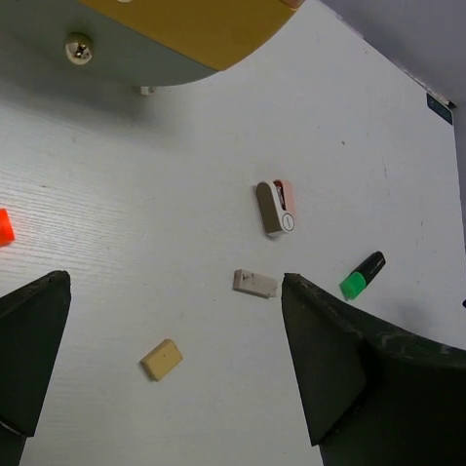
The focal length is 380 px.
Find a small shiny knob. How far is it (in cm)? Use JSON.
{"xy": [79, 46], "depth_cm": 28.4}
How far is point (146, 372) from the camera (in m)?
0.34
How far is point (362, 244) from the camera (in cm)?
55.6
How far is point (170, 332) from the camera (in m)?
0.36
